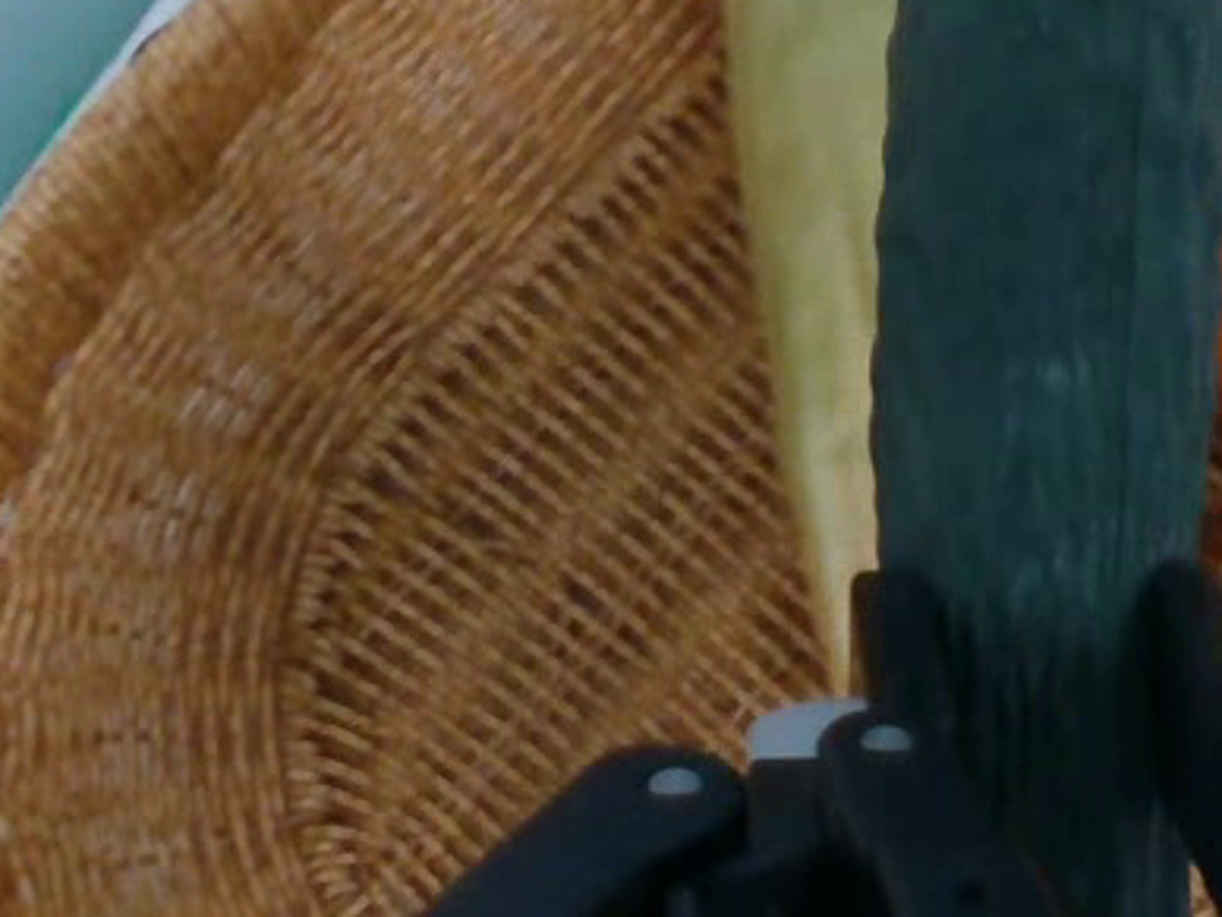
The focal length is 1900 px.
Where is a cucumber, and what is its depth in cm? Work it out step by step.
Pixel: (1066, 55)
Edges: (880, 316), (1216, 339)
Size in pixels = sqrt((1216 - 880)^2 + (339 - 316)^2) = 337 px
Real size ≈ 3.3 cm
Distance = focal length * real size / size in pixels = 1900 * 3.3 / 337 = 18.6 cm
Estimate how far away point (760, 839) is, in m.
0.145
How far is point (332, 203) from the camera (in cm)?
32.8
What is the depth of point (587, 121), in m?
0.342
